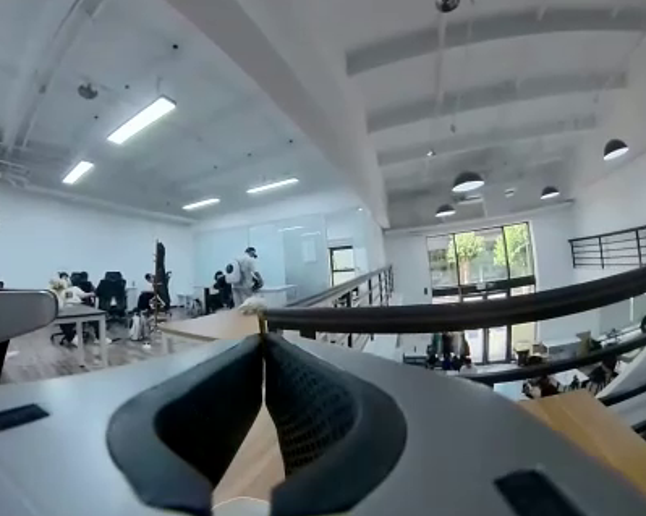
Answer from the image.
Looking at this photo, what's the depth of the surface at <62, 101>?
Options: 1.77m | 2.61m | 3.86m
1.77m
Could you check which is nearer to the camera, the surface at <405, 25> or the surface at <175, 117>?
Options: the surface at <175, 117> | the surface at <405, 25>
the surface at <405, 25>
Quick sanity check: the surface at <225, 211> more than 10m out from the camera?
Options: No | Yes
No
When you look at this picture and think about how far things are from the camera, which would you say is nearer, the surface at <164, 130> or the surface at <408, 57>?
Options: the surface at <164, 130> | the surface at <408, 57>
the surface at <408, 57>
